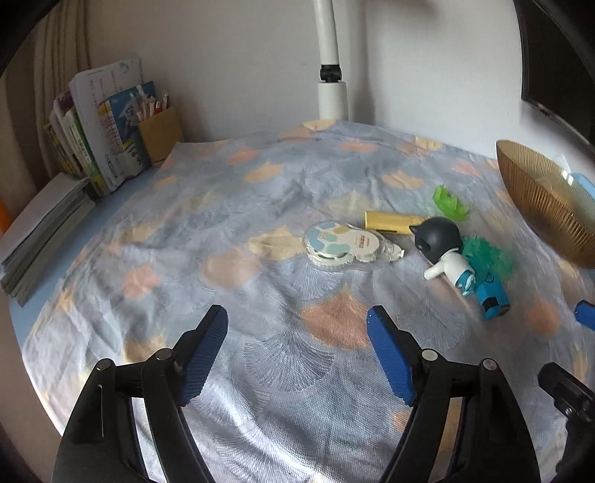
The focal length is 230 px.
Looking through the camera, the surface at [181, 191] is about 30.1 cm away.
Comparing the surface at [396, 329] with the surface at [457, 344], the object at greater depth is the surface at [457, 344].
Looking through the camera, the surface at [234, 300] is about 16.0 cm away.
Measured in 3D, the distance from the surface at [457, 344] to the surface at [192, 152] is 49.5 cm.
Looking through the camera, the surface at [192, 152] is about 39.9 cm away.
